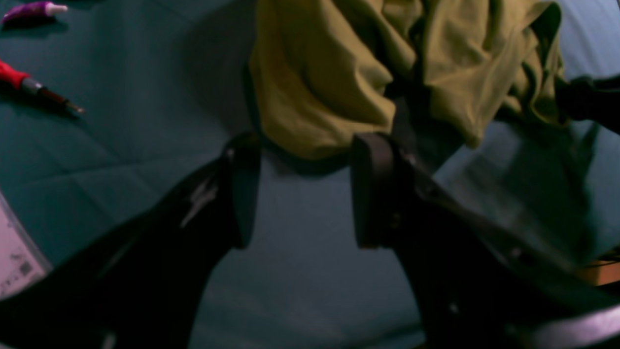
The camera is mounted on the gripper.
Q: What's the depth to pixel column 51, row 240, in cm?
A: It's 20 cm away.
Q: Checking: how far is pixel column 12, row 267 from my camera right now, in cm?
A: 18 cm.
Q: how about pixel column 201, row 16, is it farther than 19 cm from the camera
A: Yes.
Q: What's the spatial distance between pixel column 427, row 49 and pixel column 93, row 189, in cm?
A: Looks like 31 cm.
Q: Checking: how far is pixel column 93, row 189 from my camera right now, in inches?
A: About 8 in.
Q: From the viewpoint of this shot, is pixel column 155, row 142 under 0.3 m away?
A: Yes.
